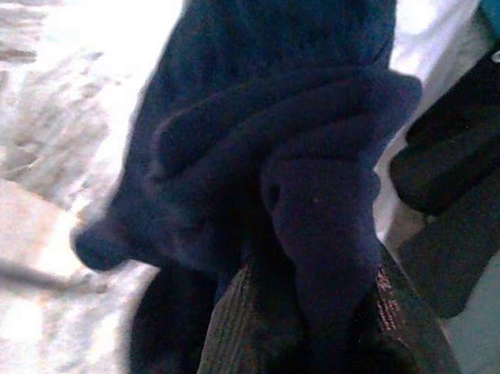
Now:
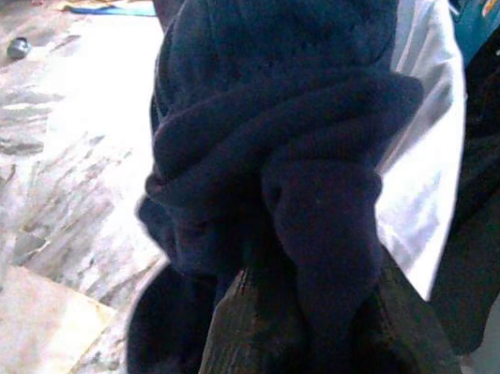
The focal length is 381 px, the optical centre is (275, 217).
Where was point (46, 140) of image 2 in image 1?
[39, 48]
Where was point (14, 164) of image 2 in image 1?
[5, 70]
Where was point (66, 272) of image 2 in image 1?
[57, 192]
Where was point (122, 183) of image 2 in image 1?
[120, 106]
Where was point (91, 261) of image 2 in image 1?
[83, 184]
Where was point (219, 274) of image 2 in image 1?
on the gripper
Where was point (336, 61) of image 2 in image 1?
on the gripper
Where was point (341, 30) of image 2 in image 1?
on the gripper
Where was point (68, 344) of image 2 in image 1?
[57, 263]
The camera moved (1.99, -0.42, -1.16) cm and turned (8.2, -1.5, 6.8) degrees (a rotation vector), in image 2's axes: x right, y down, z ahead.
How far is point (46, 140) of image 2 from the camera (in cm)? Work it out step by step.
Match in image 1: (39, 48)
Lens distortion: small
Without the rotation = (39, 48) rotated by (-8.2, 1.5, -6.8) degrees = (49, 138)
Disparity in x = 49 - 46 = 3 px, too small to triangulate
Depth by eye ~ 136.2 cm
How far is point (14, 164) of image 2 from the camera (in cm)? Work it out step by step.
Match in image 1: (5, 70)
Lens distortion: small
Without the rotation = (5, 70) rotated by (-8.2, 1.5, -6.8) degrees = (18, 162)
Disparity in x = 18 - 14 = 4 px, too small to triangulate
Depth by eye ~ 126.7 cm
